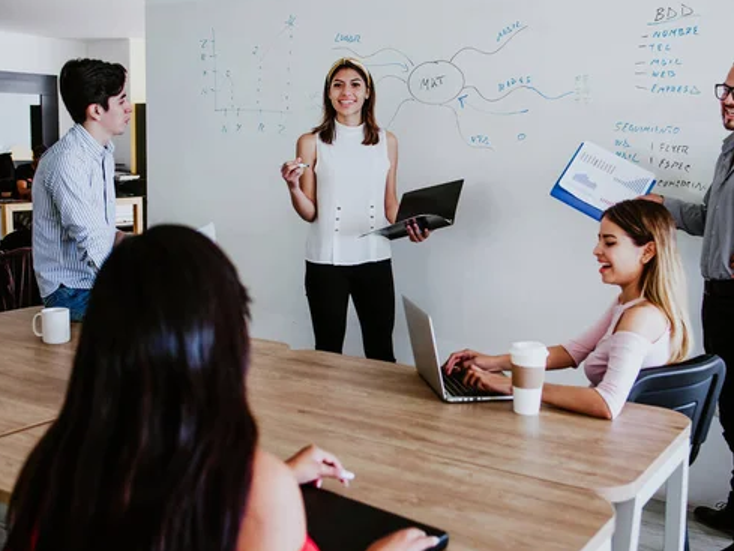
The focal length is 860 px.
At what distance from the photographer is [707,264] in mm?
2580

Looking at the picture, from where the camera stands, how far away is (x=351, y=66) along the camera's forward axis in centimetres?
309

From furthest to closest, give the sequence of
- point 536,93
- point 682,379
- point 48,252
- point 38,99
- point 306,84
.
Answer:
point 38,99 → point 306,84 → point 536,93 → point 48,252 → point 682,379

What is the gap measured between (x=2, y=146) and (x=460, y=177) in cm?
820

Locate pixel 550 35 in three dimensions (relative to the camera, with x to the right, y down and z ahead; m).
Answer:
(0.66, -0.86, 3.07)

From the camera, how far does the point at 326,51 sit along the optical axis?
11.9 feet

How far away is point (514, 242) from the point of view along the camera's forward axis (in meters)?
3.24

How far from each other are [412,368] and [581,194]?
43.6 inches

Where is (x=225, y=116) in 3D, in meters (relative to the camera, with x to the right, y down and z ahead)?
(-0.65, -0.74, 3.99)

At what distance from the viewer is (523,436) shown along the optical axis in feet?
5.34

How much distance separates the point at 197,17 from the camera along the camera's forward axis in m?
4.06

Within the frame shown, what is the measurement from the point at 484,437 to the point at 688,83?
1.74 meters

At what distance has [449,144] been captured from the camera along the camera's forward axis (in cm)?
336

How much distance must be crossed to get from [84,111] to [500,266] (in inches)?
62.5

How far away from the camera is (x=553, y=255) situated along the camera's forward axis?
3.16m

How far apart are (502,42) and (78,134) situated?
155cm

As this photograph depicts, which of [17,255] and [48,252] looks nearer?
[48,252]

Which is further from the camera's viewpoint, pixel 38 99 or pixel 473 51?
pixel 38 99

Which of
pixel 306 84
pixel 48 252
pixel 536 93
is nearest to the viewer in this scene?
pixel 48 252

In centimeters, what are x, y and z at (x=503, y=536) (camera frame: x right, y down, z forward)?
(19, 37, 121)

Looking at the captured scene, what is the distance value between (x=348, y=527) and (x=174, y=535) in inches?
16.7

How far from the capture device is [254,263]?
13.2ft
